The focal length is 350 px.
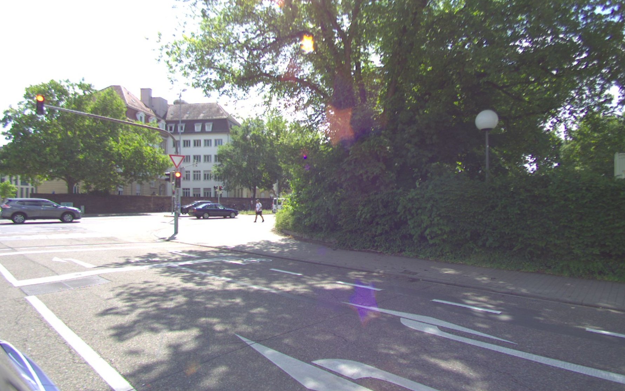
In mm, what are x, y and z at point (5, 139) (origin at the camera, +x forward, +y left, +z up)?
(38010, 33498, 5985)

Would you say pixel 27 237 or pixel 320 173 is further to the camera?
pixel 27 237

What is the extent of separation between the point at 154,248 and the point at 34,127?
4144 cm

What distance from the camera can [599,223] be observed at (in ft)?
23.9

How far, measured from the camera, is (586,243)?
7.45m

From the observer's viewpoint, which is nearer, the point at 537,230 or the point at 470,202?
the point at 537,230

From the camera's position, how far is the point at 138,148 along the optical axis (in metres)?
43.2

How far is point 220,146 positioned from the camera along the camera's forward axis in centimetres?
6355

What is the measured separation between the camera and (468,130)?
11.1 meters

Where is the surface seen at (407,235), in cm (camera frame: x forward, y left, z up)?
(1100, -299, -123)

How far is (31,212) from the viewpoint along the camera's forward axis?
77.0 ft

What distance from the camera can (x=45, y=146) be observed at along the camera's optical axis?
38266mm

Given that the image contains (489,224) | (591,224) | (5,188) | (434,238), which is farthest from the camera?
(5,188)

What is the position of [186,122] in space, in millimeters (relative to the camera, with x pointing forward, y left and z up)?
(72466, 26134, 14712)

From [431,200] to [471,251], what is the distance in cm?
167

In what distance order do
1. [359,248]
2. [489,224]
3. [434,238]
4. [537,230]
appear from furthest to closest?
[359,248] → [434,238] → [489,224] → [537,230]

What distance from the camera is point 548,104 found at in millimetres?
12051

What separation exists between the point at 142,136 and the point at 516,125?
4966 centimetres

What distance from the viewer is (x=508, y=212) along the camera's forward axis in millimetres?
8314

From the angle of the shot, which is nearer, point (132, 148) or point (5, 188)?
point (132, 148)

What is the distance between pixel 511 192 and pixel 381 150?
3822mm

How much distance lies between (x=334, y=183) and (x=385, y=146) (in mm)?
2871

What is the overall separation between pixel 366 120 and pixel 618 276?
749 cm
